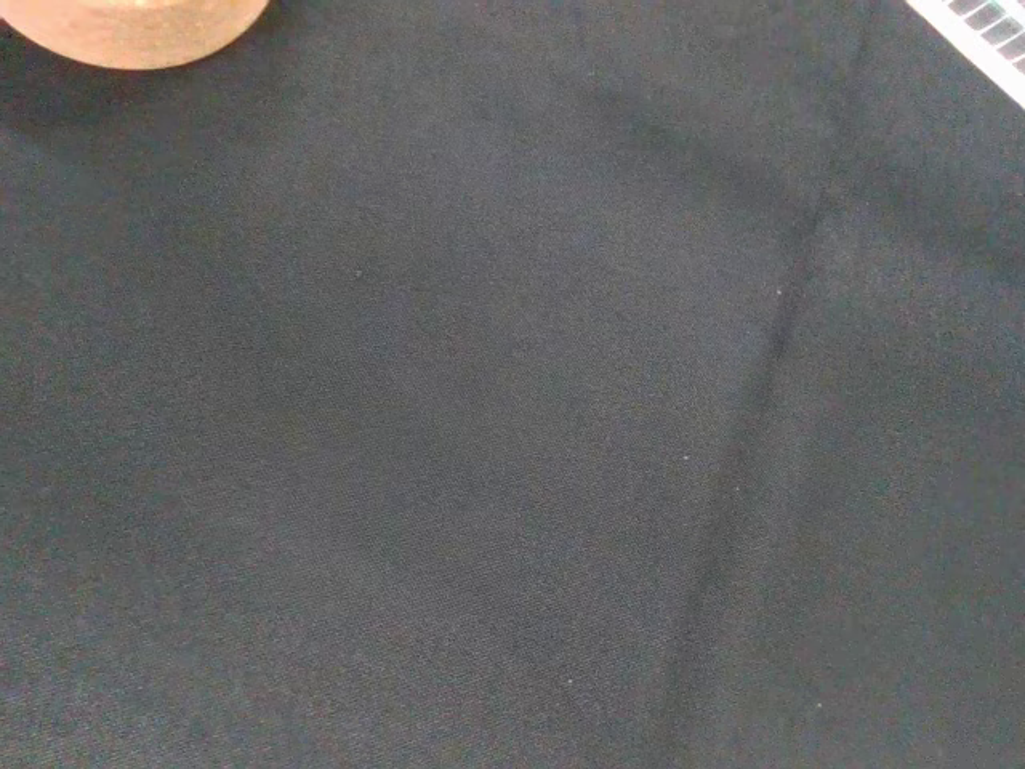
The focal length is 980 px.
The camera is 24.1 cm above the work surface.
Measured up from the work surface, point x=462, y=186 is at 0.0 cm.
